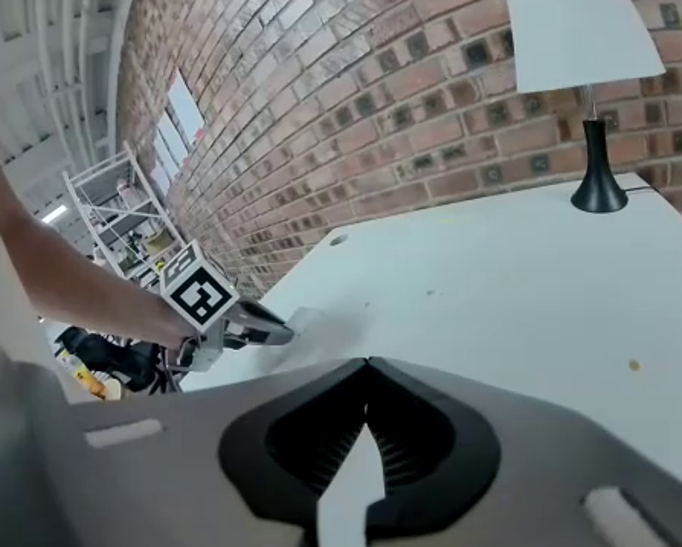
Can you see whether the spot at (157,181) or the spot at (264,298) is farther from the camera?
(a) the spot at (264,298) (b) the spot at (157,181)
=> (b) the spot at (157,181)
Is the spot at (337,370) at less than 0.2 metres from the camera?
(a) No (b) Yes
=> (b) Yes
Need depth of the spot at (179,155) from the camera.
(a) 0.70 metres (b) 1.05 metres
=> (b) 1.05 metres
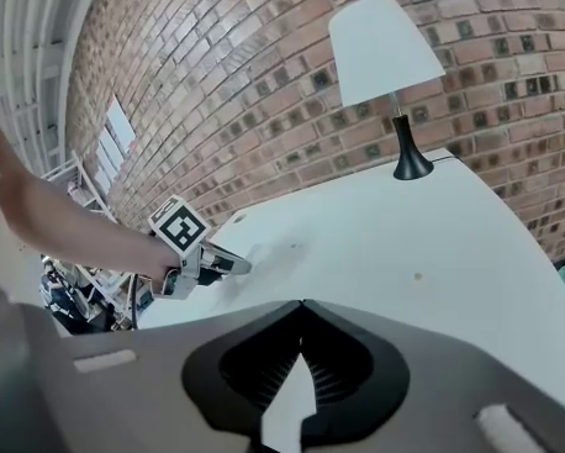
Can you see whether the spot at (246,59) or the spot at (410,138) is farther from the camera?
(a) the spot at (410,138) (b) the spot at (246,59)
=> (b) the spot at (246,59)
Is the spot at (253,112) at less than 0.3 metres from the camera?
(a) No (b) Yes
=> (a) No
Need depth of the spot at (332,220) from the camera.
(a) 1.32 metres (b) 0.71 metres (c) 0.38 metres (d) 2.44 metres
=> (c) 0.38 metres
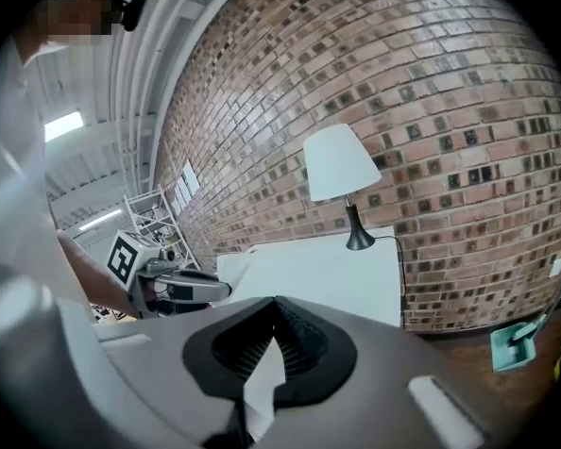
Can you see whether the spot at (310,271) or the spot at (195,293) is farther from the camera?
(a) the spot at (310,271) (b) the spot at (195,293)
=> (a) the spot at (310,271)
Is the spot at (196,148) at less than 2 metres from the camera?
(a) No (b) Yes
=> (b) Yes
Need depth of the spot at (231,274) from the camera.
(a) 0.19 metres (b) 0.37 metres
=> (a) 0.19 metres
